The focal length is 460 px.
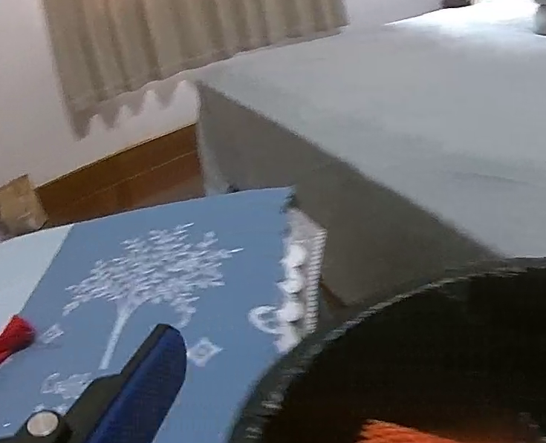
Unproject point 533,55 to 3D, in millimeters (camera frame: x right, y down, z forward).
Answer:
(686, -457, 1029)

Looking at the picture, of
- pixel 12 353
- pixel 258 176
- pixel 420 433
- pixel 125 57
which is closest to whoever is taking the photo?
pixel 420 433

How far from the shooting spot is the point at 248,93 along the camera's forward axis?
132.1cm

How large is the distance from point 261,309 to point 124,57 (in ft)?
6.47

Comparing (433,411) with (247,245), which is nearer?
(433,411)

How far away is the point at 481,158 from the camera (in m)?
0.58

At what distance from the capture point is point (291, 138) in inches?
38.66

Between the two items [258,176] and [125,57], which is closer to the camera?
[258,176]

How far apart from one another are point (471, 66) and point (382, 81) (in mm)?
239

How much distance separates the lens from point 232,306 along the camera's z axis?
39.2 cm

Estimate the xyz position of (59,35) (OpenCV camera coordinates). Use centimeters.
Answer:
(-105.8, -84.0, 186.8)

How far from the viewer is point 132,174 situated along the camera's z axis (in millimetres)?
2302

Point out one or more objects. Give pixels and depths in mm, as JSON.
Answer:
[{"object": "black bin", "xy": [446, 303], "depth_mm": 310}, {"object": "grey bed", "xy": [520, 119], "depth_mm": 662}]

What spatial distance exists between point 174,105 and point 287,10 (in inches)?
29.90

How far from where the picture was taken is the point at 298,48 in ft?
5.54

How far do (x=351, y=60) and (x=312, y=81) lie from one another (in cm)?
21.1

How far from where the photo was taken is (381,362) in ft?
1.01

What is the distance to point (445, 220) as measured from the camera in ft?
1.77
